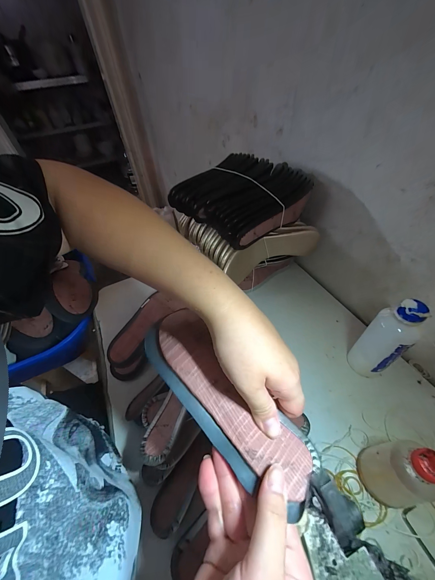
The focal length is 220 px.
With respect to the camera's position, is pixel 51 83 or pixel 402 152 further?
pixel 51 83

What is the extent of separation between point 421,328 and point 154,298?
19.69 inches

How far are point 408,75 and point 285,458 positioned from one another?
441 mm

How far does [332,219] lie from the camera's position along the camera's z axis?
0.456 m

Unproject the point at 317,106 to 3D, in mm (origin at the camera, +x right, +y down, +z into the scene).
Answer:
(168, -308, 376)

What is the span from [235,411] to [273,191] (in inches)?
13.58

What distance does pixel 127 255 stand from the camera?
212 mm

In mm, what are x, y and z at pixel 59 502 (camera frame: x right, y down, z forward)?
(-121, 162, 172)

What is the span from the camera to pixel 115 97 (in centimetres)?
137.6

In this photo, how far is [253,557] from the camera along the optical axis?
13.7cm

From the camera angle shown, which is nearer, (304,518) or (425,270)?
(304,518)

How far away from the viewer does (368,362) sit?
1.229ft

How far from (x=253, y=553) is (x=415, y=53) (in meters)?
0.492

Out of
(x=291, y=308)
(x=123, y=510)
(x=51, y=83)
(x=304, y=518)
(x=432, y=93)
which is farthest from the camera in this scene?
(x=51, y=83)

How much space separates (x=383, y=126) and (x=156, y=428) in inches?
20.81

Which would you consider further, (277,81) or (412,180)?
(277,81)

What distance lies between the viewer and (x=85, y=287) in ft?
1.861

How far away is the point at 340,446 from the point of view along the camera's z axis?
34.2cm

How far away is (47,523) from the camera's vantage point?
6.50 inches

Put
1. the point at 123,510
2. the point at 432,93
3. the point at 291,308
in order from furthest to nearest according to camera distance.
the point at 291,308 → the point at 432,93 → the point at 123,510

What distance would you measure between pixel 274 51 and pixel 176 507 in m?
0.729

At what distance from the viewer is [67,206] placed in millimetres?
211

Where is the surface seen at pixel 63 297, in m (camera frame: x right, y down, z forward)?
(-0.365, 0.017, 0.532)
